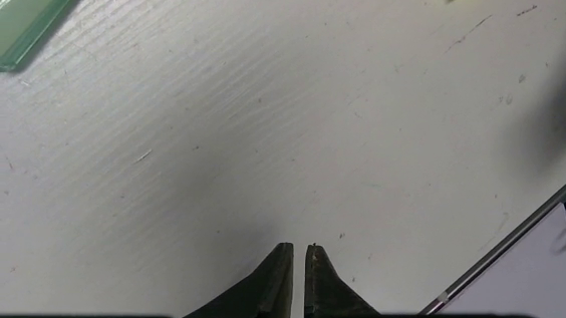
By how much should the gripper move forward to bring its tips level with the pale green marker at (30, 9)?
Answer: 6.1 centimeters.
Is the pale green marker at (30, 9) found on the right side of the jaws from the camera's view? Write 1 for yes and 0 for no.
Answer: 0
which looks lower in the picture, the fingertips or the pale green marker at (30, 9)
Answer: The fingertips.
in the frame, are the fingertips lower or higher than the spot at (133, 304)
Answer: Higher.
